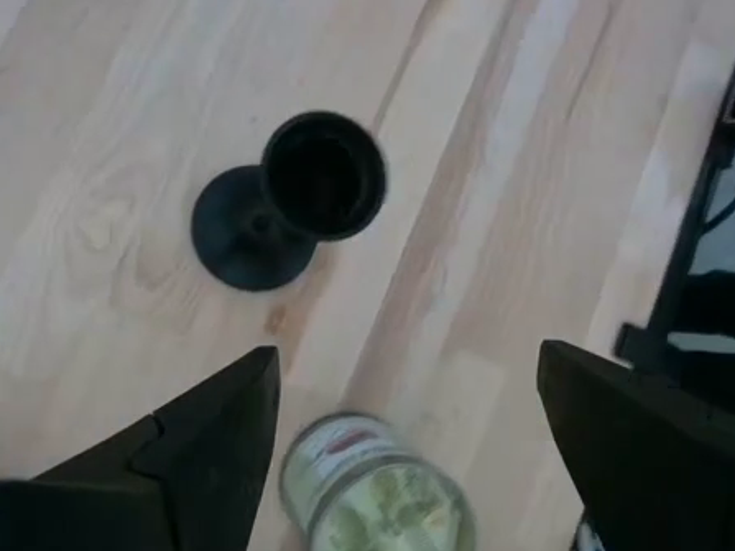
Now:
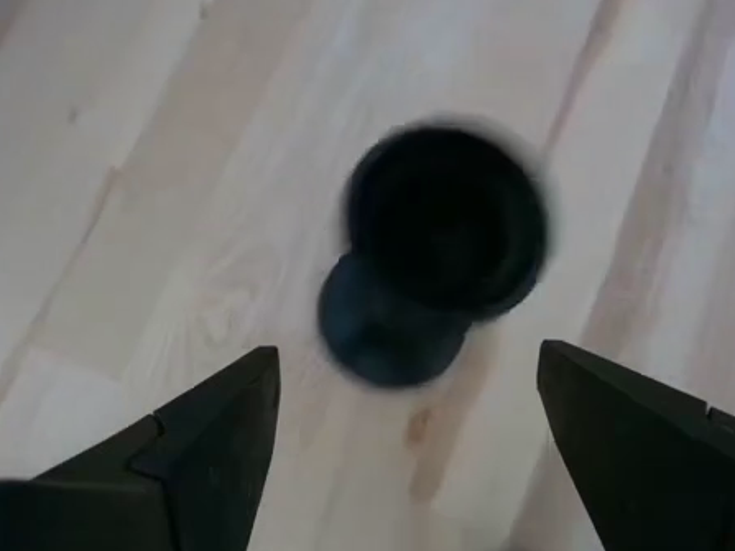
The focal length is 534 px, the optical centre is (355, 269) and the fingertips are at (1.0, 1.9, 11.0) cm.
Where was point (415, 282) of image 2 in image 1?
[300, 213]
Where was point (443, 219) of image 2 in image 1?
[320, 172]
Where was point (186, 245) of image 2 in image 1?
[62, 157]
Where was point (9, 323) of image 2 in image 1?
out of view
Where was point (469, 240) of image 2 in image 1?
[335, 187]
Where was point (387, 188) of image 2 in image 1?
[290, 148]
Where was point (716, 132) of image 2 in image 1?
[508, 100]
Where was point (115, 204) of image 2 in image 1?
out of view
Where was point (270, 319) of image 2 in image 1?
[148, 231]
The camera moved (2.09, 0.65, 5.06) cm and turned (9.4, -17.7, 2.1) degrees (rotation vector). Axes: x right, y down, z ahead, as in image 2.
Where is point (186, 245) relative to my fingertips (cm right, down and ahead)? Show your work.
In image 1: (62, 157)
Lens distortion: small
With the camera's turn undone = (62, 157) rotated by (-9.4, 17.7, -2.1) degrees = (252, 260)
Shift in x = 252 - 186 = 66 px
Pixels from centre = 252 - 355 = -103 px
Depth = (focal length · move right - pixels from centre · move ahead) / shift = (534 · 2.09 - (-103) · 5.06) / 66 = (1116.06 - (-521.18)) / 66 = 1637.24 / 66 = 24.8 cm
Right of the camera = (x - centre x) · depth / focal length = (186 - 355) · 24.8 / 534 = -7.8 cm
Down from the camera = (y - centre y) · depth / focal length = (245 - 269) · 24.8 / 534 = -1.1 cm
From the fingertips = (right, down, depth) - fingertips = (-7.8, -1.1, 24.8) - (1.0, 1.9, 11.0) = (-8.8, -3.0, 13.8) cm
Between the fingers? no
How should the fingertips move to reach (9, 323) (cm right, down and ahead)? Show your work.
In image 1: out of view, so can't triangulate
Depth by eye ≈ 25.2 cm
Right of the camera ≈ -16.6 cm
Down from the camera ≈ 2.6 cm
From the fingertips = (right, down, depth) - fingertips = (-16.6, 2.6, 25.2) - (1.0, 1.9, 11.0) = (-17.6, 0.7, 14.2) cm
Between the fingers? no
